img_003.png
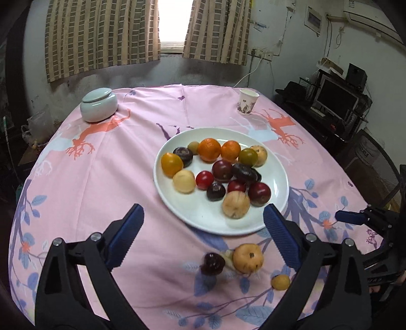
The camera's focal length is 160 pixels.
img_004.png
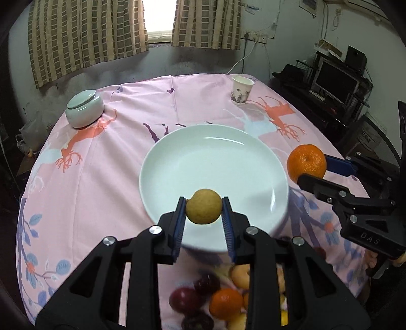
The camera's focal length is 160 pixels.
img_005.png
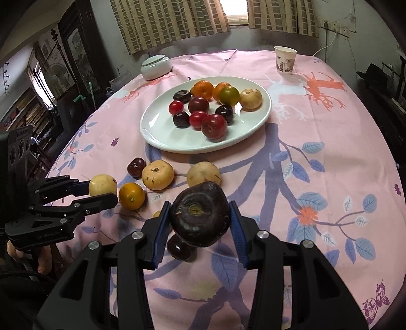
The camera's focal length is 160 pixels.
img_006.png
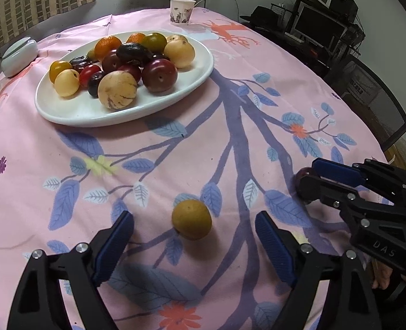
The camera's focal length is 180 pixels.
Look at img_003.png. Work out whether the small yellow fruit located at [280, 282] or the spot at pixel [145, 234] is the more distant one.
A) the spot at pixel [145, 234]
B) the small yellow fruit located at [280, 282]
A
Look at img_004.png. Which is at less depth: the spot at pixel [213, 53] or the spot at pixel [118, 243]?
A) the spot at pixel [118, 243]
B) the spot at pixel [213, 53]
A
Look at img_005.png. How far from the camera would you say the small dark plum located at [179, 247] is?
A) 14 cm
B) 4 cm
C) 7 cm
A
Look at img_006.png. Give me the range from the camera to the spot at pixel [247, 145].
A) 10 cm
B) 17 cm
B
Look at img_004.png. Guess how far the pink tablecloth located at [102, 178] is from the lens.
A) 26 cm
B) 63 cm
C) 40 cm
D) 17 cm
A
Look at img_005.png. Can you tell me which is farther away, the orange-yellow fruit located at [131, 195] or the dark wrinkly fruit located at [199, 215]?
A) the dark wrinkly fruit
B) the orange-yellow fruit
B
